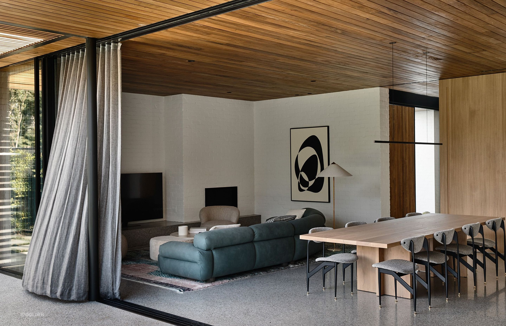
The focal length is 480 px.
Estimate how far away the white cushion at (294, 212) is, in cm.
821.1
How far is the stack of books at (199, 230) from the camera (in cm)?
772.7
